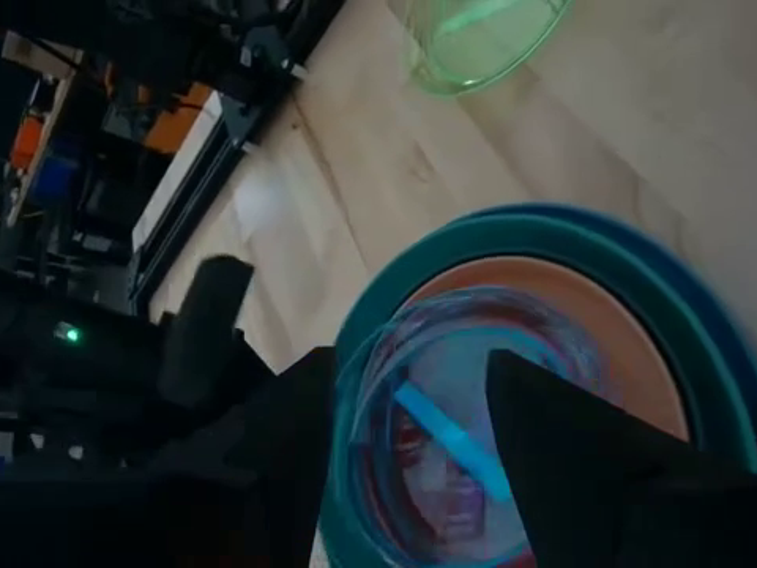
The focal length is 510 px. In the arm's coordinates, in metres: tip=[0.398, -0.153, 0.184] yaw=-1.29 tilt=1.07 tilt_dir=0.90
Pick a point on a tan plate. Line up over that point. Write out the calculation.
Tan plate: at (639, 377)
Where the gripper would land: (703, 455)
Gap right in the picture ≈ -0.005 m
Gap up in the picture ≈ 0.029 m
Picture right, in the arm's axes = (cos(yaw), sin(yaw)) = (cos(-1.29), sin(-1.29)) = (0.277, -0.961)
Picture up, in the arm's axes = (-sin(yaw), cos(yaw)) = (0.961, 0.277)
Move = gap right × picture right + gap up × picture up = -0.005 × (0.277, -0.961) + 0.029 × (0.961, 0.277) = (0.026, 0.013) m
Target = tip + move = (0.398, -0.153) + (0.026, 0.013) = (0.424, -0.140) m
Distance to move = √(0.026² + 0.013²) = 0.029 m
Lined up before the move (within 0.02 m)? 0.029 ≥ 0.02, so no
